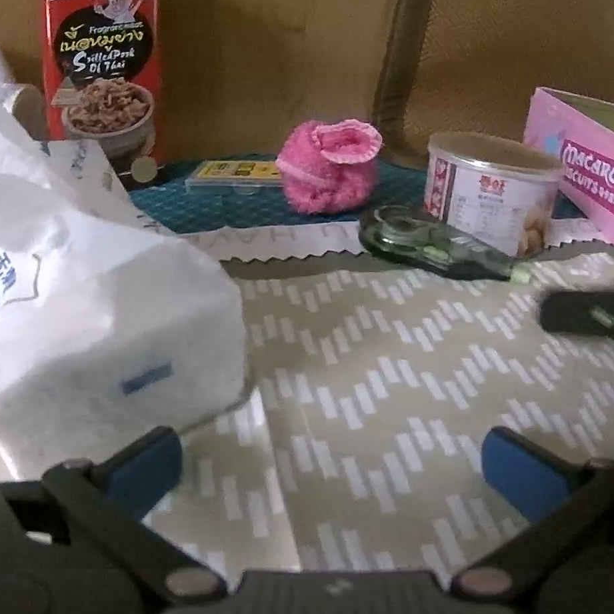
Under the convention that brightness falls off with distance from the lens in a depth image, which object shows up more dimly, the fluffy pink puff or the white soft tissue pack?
The fluffy pink puff
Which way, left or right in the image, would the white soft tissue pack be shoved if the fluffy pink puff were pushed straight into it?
Left
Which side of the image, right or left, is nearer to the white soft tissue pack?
Left
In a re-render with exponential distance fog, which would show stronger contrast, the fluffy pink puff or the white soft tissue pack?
The white soft tissue pack
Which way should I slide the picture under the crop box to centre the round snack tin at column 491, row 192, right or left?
Left
